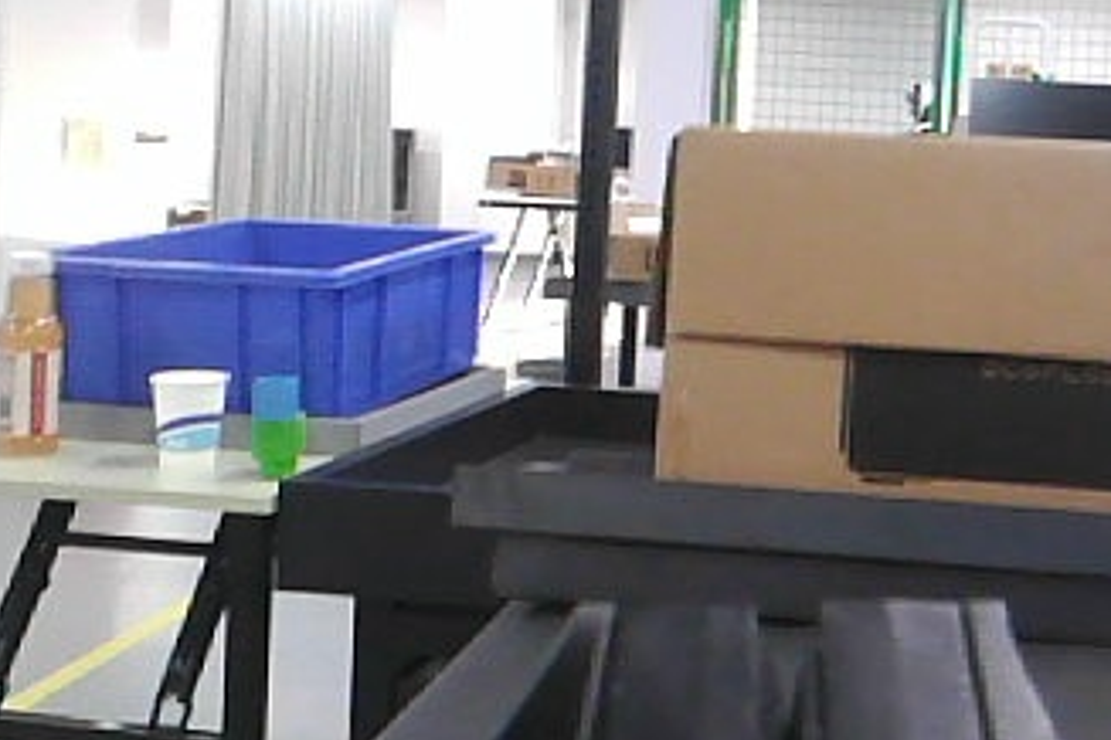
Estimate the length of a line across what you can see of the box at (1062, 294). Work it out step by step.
True span ≈ 21.5 cm
Endpoints: (1052, 503), (1070, 144)
Span in pixels = √((1070 - 1052)² + (503 - 144)²) = 359 px
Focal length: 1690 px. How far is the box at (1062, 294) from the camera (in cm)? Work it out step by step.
Distance from the camera = focal length · true span / span in pixels = 1690 · 21.5 / 359 = 101.2 cm
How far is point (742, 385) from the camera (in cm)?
102.2
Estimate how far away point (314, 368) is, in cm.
162.8
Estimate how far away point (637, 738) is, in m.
0.091
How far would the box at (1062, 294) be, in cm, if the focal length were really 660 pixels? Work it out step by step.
Distance from the camera = focal length · true span / span in pixels = 660 · 21.5 / 359 = 39.5 cm
